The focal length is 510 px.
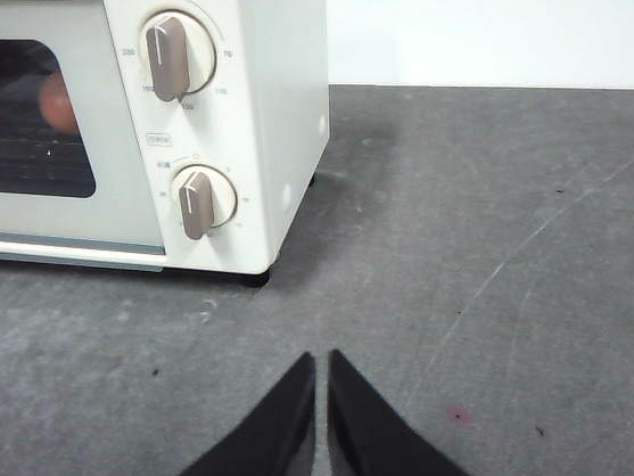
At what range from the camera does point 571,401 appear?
9.85 inches

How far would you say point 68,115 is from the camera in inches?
10.62

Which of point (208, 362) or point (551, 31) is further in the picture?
point (551, 31)

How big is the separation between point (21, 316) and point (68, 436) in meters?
0.107

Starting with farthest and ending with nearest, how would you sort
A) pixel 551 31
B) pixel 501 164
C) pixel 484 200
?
1. pixel 551 31
2. pixel 501 164
3. pixel 484 200

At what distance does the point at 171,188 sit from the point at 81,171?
0.055 meters

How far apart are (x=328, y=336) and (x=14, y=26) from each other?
222mm

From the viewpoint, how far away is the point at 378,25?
0.637 m

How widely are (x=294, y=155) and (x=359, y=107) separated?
0.308 m

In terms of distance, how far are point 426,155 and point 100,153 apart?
1.026 ft

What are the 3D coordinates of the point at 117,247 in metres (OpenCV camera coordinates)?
(-0.121, 0.006, 0.312)

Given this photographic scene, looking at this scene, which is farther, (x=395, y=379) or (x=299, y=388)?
(x=395, y=379)

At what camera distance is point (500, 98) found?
0.622 m

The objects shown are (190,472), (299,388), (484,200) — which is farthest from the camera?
(484,200)

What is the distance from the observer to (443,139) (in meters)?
0.526

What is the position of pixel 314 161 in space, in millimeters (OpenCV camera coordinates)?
(-2, -60, 398)

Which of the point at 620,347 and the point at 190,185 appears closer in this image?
the point at 190,185

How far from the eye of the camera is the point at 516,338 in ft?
0.941

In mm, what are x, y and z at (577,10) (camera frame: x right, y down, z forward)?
(297, -260, 590)

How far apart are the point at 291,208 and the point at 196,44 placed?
13.0 cm

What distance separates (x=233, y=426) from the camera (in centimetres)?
24.4

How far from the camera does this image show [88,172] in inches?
11.29

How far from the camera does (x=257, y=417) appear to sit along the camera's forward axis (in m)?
0.088
